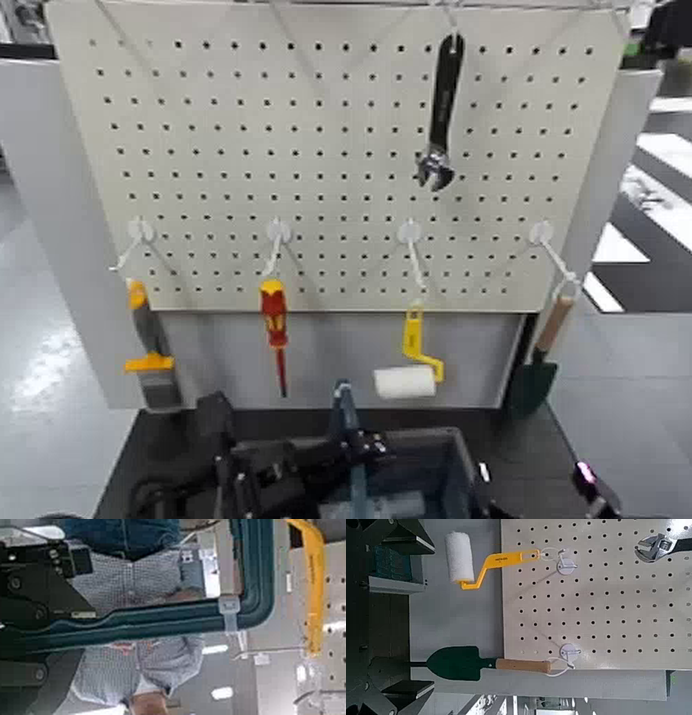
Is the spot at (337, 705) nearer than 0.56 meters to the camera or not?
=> Yep.
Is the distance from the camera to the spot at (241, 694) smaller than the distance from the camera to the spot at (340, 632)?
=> Nope.
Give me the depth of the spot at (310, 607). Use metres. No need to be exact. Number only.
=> 0.2
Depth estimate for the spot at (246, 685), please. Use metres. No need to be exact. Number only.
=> 2.6
